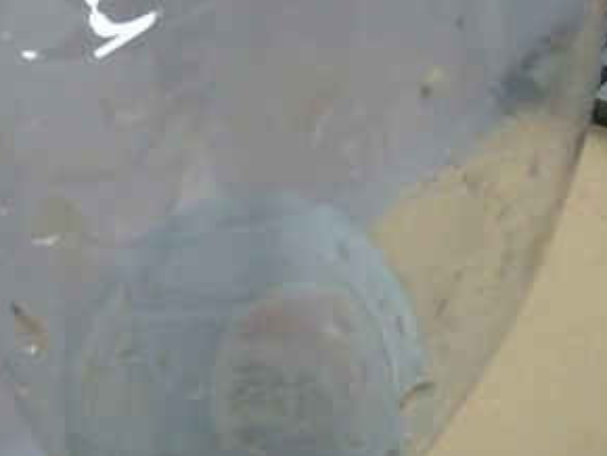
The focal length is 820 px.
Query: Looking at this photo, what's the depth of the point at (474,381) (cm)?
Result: 50.7 cm
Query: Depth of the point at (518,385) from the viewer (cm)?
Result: 48.7 cm
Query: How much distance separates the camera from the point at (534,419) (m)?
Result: 0.465 m
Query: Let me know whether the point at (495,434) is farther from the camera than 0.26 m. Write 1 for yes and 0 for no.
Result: 1
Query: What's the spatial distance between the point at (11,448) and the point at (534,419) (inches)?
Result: 16.1 in
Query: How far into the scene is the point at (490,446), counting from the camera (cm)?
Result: 46.3 cm
